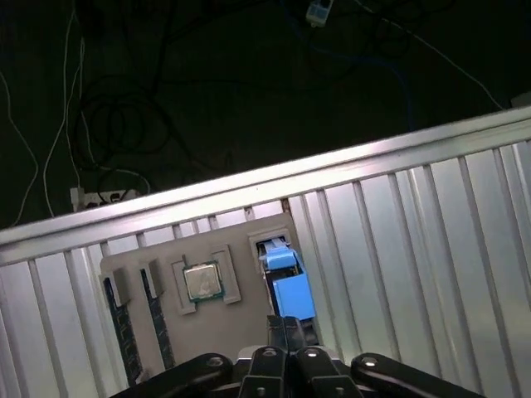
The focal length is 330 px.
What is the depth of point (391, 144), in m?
0.353
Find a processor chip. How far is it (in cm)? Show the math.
Position in the image: (202, 277)
Edge pixels: (199, 265), (207, 299)
Size in the image = sqrt((207 - 199)^2 + (299 - 265)^2) = 35 px
Real size ≈ 3.6 cm
Depth = focal length * real size / size in the image = 330 * 3.6 / 35 = 33.9 cm
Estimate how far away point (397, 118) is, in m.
1.202
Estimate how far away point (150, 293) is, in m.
0.321
